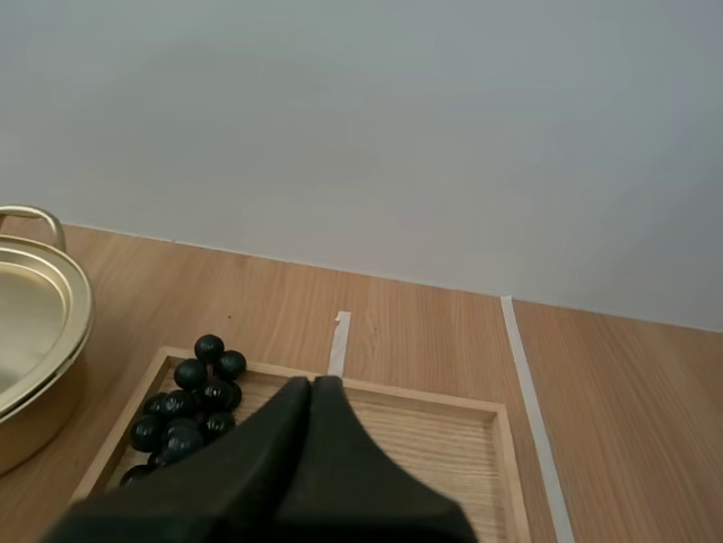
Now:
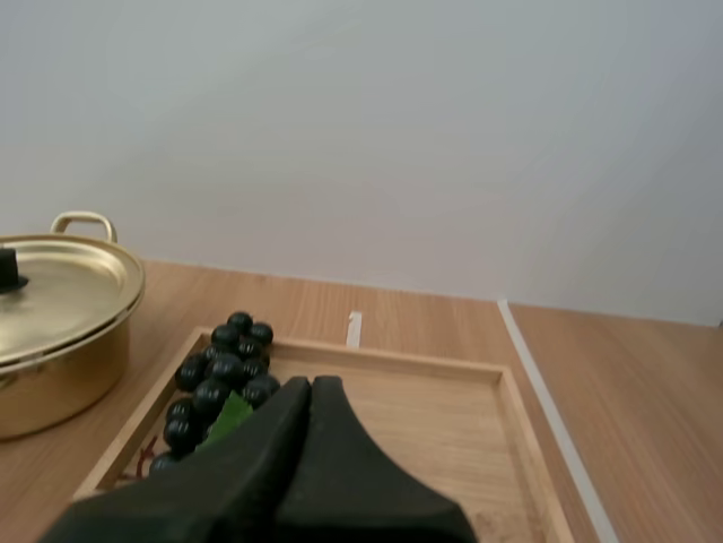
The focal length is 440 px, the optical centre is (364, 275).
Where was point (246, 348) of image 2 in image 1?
[213, 393]
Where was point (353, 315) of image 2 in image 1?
[340, 315]
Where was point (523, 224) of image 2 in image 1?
[540, 221]
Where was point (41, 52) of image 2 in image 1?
out of view
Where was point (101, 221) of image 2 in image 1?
[42, 217]
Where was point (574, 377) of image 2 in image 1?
[573, 405]
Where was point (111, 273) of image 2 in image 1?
[55, 290]
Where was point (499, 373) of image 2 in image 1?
[494, 413]
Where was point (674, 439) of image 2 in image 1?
[670, 490]
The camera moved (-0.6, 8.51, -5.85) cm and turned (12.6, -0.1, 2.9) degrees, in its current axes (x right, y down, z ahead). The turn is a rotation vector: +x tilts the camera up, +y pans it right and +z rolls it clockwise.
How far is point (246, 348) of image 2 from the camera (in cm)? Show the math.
In image 1: (213, 393)
Lens distortion: small
With the camera's turn undone = (213, 393) rotated by (-12.6, 0.1, -2.9) degrees = (209, 514)
Disparity in y = 514 − 348 = 166 px
Pixels from centre = 514 − 275 = 239 px
Depth = (focal length × move down − pixels from centre × move ahead) / disparity = (440 × 8.51 − 239 × (-5.85)) / 166 = (3744.4 − (-1398.15)) / 166 = 5142.55 / 166 = 31.0 cm
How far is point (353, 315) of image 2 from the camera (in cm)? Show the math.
In image 1: (340, 315)
Lens distortion: small
With the camera's turn undone = (340, 315) rotated by (-12.6, 0.1, -2.9) degrees = (344, 417)
Disparity in y = 417 − 315 = 102 px
Pixels from centre = 417 − 275 = 142 px
Depth = (focal length × move down − pixels from centre × move ahead) / disparity = (440 × 8.51 − 142 × (-5.85)) / 102 = (3744.4 − (-830.7)) / 102 = 4575.1 / 102 = 44.9 cm
